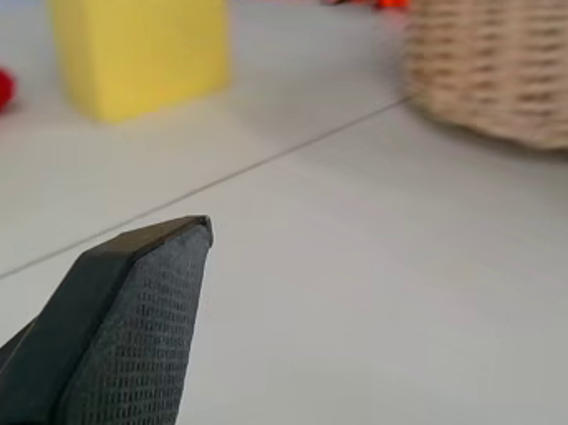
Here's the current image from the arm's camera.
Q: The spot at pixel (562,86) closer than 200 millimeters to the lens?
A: No
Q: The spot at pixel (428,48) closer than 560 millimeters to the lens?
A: Yes
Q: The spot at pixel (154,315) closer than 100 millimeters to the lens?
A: Yes
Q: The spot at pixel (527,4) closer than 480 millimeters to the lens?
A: Yes
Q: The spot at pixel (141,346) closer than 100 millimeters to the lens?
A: Yes
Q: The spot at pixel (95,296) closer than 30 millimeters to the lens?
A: No
